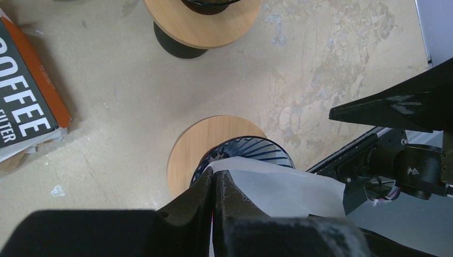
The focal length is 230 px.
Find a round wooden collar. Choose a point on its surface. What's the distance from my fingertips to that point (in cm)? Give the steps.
Where the fingertips would meet: at (217, 168), depth ≈ 14.8 cm
Round wooden collar: at (202, 31), depth ≈ 22.0 cm
Forward = object depth - fingertip depth = 22.0 - 14.8 = 7.2 cm
Right of the fingertips ≈ -1.9 cm
Down from the fingertips ≈ -11.9 cm
Straight-line distance = √(forward² + right² + down²) = √(7.2² + (-1.9)² + (-11.9)²) = 14.0 cm
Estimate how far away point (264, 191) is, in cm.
16.1
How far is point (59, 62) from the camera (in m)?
0.304
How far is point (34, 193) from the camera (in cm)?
31.0
